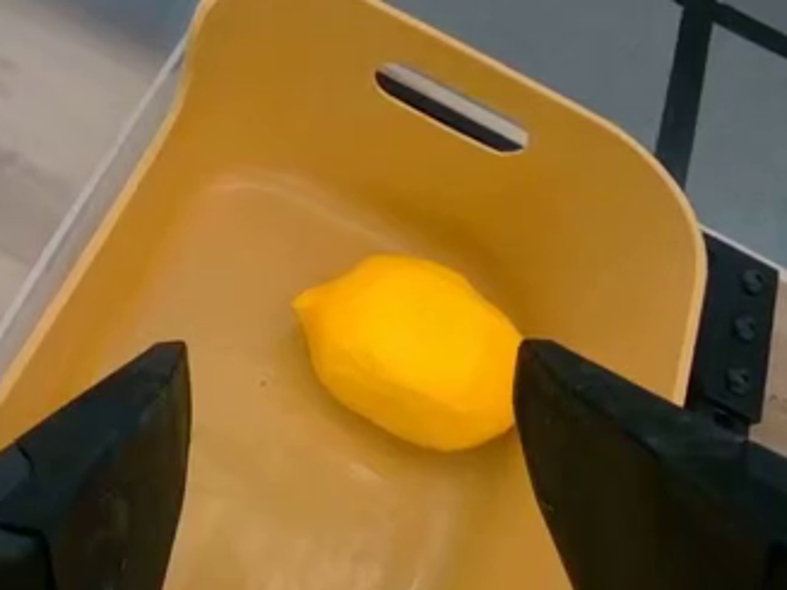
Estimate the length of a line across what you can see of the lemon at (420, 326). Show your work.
Actual span ≈ 4.8 cm
Opposite edges: (373, 423), (449, 270)
Apparent span = sqrt((449 - 373)^2 + (423 - 270)^2) = 171 px
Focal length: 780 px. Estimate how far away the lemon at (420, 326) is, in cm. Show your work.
Depth = focal length * actual span / apparent span = 780 * 4.8 / 171 = 21.9 cm
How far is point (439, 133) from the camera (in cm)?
23.0
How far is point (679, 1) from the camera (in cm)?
167.1
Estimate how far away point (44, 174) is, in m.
0.250
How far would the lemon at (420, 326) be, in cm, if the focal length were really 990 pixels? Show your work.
Depth = focal length * actual span / apparent span = 990 * 4.8 / 171 = 27.8 cm
